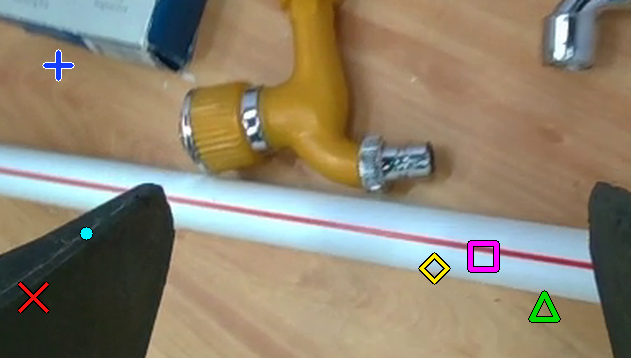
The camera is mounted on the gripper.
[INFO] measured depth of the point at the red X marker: 9.7 centimeters.
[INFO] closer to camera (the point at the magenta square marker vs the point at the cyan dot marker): The point at the cyan dot marker.
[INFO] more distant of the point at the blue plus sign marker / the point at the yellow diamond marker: The point at the blue plus sign marker.
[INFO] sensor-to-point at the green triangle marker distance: 26.6 centimeters.
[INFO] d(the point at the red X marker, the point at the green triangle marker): 21.1 centimeters.
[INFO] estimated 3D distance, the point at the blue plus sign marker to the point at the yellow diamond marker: 23.7 centimeters.
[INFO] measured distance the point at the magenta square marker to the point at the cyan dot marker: 16.8 centimeters.
